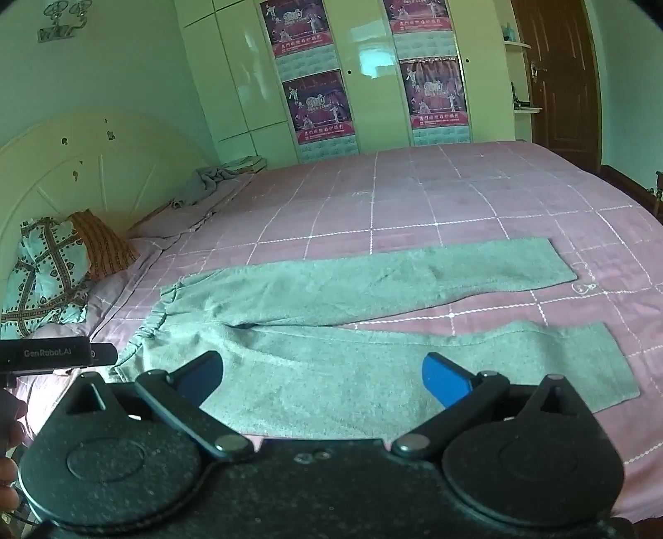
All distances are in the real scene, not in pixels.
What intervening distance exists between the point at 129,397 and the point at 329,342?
1.316 feet

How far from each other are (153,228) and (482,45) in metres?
2.11

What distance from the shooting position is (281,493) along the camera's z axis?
0.145 feet

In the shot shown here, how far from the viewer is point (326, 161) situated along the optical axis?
1.46m

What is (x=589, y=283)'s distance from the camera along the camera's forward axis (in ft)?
1.32

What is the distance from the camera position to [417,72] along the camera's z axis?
1534 mm

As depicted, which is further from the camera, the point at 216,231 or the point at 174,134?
the point at 174,134

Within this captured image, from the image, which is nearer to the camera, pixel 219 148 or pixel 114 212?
pixel 114 212

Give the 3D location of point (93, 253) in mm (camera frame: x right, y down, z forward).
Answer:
(-757, -93, 792)

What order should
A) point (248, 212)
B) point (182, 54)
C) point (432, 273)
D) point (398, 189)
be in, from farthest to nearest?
point (182, 54) → point (248, 212) → point (398, 189) → point (432, 273)

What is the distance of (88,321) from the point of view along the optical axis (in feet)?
2.23

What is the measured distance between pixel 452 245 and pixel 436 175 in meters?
0.46

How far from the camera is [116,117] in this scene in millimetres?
1095

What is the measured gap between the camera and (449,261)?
56.3 centimetres

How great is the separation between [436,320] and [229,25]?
217.4 centimetres

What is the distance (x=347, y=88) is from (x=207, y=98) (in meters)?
1.00

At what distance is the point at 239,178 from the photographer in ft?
4.99

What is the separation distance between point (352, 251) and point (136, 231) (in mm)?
964

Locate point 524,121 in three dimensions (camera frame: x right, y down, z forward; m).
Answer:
(1.595, -1.284, 1.849)

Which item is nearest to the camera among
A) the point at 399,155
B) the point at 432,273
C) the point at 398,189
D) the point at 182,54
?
the point at 432,273

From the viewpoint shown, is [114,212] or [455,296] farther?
[114,212]

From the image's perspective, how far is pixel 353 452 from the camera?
5.6 centimetres

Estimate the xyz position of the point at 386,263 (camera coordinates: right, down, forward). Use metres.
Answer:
(0.122, -0.038, 0.610)
